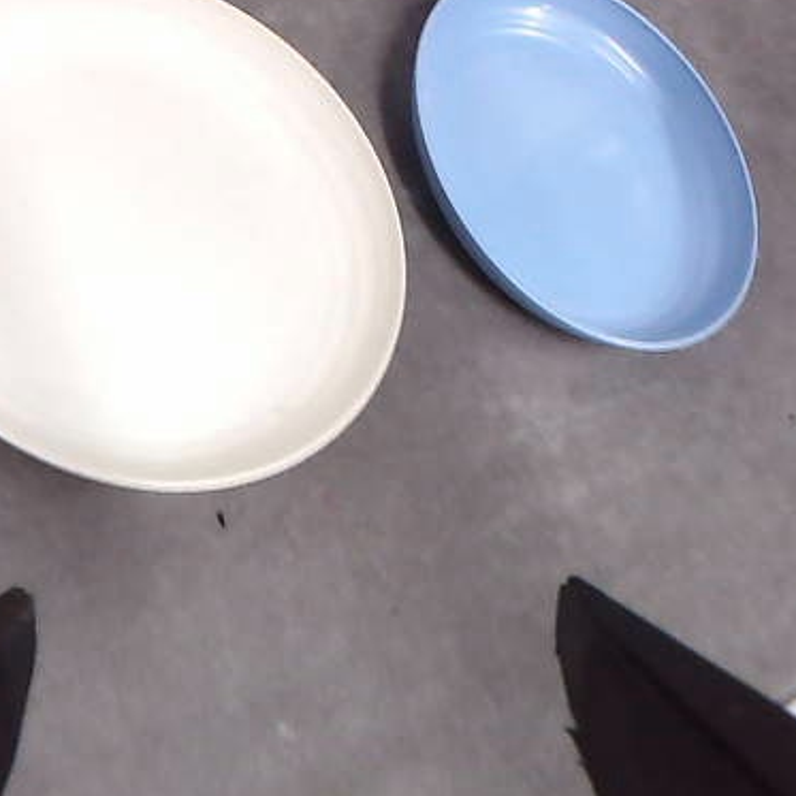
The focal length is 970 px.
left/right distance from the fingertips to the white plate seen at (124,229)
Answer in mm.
Left: 66 mm
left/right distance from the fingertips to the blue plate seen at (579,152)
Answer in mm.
Right: 138 mm
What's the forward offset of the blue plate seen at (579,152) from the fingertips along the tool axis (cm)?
38.7 cm
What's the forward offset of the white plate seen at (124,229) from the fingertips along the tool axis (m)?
0.251 m
